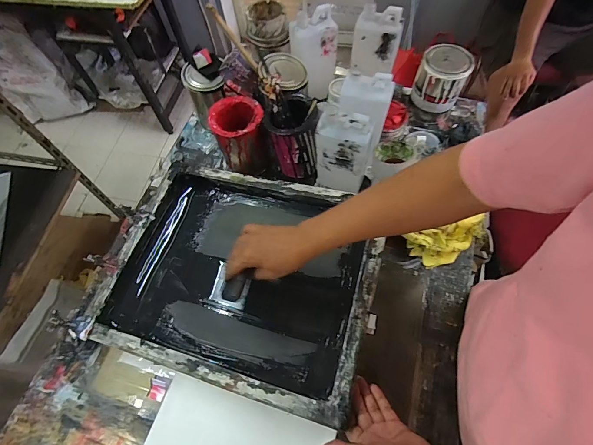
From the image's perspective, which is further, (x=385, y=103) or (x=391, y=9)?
(x=391, y=9)

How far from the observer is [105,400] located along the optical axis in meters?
0.573

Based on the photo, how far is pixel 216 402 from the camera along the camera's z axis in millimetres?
565

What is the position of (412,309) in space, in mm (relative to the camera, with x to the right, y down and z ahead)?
(297, 223, 816)

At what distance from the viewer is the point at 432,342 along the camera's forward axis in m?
0.588

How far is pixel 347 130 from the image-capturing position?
1.793ft

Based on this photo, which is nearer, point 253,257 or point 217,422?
point 253,257

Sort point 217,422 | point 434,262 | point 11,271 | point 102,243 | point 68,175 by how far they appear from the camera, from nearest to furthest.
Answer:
point 217,422
point 434,262
point 11,271
point 68,175
point 102,243

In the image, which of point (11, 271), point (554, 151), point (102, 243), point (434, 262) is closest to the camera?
point (554, 151)

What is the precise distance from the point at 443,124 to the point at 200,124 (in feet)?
2.076

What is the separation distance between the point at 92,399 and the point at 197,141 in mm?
597

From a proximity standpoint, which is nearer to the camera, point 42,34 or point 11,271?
point 11,271

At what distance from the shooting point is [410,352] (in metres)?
0.795

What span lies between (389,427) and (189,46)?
228.5cm

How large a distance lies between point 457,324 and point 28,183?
1.536 metres

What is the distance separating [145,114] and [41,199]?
42.76 inches

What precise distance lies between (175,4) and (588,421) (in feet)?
7.563

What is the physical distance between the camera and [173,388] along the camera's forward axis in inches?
22.60

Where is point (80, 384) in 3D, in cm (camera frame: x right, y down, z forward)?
(-39.7, 29.8, 58.5)

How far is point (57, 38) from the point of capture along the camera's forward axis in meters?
1.561

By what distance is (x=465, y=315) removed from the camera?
60.9 cm

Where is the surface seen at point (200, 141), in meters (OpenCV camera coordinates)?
(-0.251, -0.212, 0.826)

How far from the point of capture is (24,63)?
6.353 feet
